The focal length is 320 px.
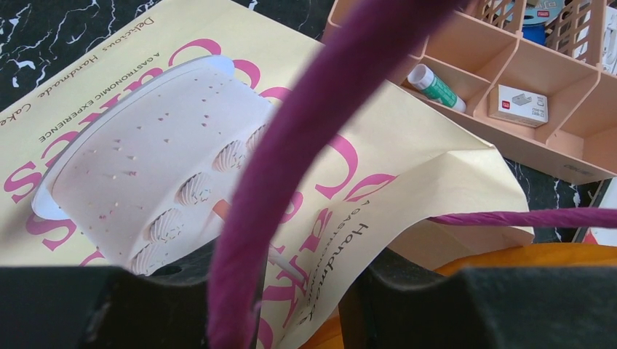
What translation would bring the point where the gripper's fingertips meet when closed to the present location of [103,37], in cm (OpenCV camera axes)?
(-20.0, -16.1, 16.6)

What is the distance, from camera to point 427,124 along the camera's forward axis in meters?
0.143

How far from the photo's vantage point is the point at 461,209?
104mm

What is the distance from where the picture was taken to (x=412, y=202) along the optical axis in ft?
0.340

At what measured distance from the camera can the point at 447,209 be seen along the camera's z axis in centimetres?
10.2

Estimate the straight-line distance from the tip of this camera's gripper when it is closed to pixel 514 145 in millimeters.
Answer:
279

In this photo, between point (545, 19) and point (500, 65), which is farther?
point (545, 19)

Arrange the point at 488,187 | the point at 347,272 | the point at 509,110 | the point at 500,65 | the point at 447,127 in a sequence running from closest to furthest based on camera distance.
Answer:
the point at 347,272, the point at 488,187, the point at 447,127, the point at 500,65, the point at 509,110

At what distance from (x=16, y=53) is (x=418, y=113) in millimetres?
374

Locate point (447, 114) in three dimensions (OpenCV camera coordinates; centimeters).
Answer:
(14.3, -6.2, 30.9)

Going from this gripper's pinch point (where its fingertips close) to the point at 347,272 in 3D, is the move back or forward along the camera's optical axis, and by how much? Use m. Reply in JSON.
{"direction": "back", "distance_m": 0.065}

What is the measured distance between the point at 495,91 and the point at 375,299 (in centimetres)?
33.4

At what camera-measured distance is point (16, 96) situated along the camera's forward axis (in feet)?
0.948

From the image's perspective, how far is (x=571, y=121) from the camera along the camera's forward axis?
34.1cm

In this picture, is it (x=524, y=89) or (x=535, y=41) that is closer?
(x=524, y=89)

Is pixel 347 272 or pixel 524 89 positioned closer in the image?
pixel 347 272

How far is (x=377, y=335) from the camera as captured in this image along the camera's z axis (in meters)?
0.061

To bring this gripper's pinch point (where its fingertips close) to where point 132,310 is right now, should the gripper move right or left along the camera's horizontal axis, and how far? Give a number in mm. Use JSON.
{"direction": "left", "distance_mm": 21}

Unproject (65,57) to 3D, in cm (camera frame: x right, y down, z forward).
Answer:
(-23.3, -11.8, 30.4)

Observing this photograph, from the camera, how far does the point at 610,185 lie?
0.337m

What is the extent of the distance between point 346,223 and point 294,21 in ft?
1.024

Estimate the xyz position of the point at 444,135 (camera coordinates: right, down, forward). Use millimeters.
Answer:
(63, -19, 140)

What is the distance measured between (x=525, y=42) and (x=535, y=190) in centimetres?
16.0

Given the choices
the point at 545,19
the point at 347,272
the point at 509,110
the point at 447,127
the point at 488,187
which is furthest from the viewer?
the point at 545,19

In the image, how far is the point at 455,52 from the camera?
0.303m

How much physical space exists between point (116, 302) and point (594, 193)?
0.467 metres

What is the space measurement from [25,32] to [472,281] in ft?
1.400
